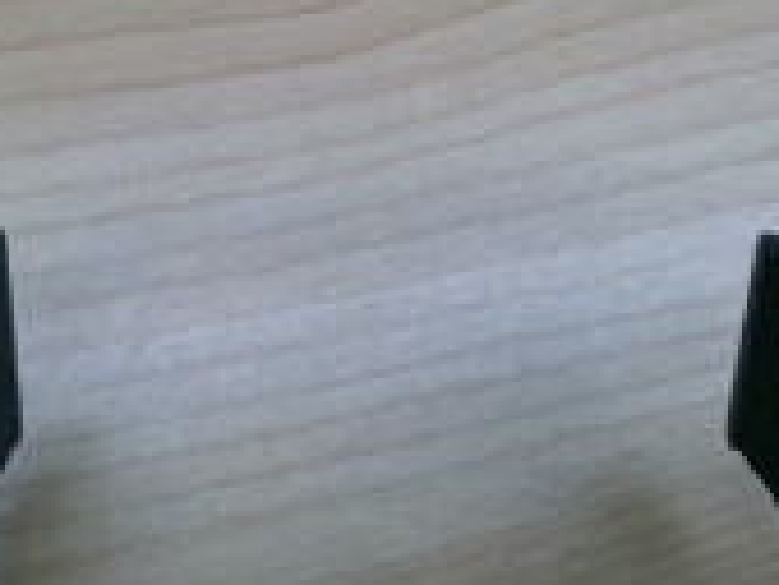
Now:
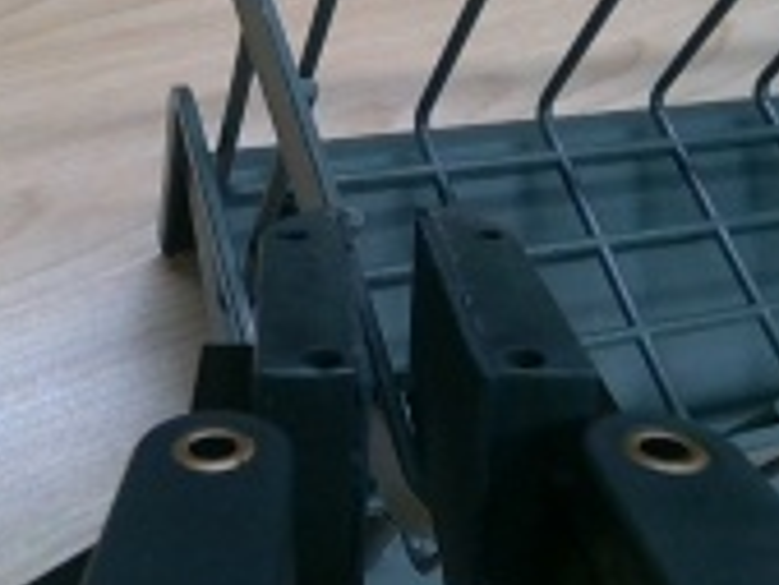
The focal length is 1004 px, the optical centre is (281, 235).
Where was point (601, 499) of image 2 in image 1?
on the gripper
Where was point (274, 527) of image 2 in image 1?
on the gripper
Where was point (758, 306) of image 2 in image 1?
out of view
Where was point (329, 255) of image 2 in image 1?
on the gripper
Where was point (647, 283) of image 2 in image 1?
out of view
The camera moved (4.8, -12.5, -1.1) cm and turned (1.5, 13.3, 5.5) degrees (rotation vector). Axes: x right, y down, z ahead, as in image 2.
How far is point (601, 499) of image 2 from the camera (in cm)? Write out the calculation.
Same point in image 1: it moves with the camera, so can't triangulate
Depth: about 6.8 cm
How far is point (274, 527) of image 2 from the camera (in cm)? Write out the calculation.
Same point in image 1: it moves with the camera, so can't triangulate
Depth: about 6.3 cm
